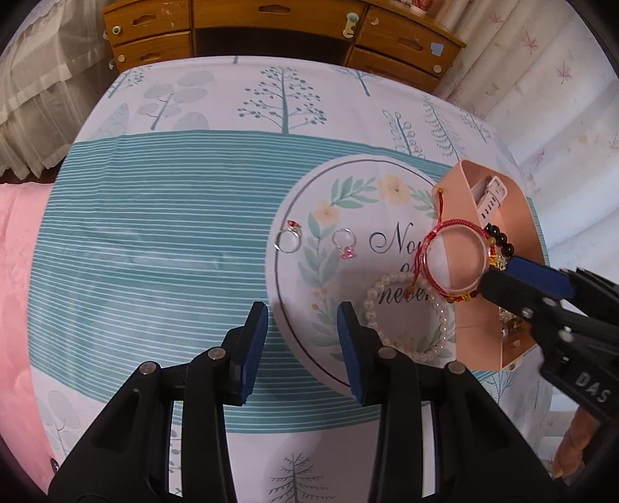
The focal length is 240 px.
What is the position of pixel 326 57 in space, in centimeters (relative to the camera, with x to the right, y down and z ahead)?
(7.3, -58.4, 58.3)

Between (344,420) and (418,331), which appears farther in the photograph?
(418,331)

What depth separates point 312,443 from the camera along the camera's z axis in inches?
4.56

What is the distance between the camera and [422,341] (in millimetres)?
153

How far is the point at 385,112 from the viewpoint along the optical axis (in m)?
0.234

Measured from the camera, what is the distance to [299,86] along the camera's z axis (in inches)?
8.76

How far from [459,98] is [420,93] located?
0.465 m

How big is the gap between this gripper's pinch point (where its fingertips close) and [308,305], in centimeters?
1.9

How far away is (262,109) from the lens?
0.654ft

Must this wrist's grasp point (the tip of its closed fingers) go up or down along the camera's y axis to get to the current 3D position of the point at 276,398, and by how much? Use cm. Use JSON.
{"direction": "down", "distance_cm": 6.2}

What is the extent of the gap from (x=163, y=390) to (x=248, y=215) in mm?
123

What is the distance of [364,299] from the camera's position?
15.6 cm

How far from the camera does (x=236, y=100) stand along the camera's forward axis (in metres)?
0.200

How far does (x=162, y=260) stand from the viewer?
139 mm

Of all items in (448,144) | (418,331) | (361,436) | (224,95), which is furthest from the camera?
(448,144)

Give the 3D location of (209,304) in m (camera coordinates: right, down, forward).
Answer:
(-0.058, 0.038, 0.137)

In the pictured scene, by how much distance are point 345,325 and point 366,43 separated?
2.561ft

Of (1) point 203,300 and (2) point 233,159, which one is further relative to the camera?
(2) point 233,159

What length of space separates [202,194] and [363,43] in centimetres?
71.5

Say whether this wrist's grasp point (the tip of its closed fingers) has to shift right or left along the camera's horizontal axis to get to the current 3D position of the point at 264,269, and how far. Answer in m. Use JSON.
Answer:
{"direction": "left", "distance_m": 0.025}

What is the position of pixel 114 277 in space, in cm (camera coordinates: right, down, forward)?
(-13.3, 2.4, 12.7)

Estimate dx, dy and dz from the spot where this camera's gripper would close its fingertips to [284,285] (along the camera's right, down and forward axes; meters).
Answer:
(-0.012, -0.007, 0.019)

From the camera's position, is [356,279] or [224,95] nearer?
[356,279]

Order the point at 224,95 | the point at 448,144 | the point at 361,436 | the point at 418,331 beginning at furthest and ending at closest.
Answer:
the point at 448,144, the point at 224,95, the point at 418,331, the point at 361,436

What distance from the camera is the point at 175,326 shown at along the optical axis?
0.128 metres

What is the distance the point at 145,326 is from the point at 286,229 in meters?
0.118

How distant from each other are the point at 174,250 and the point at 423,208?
0.204 meters
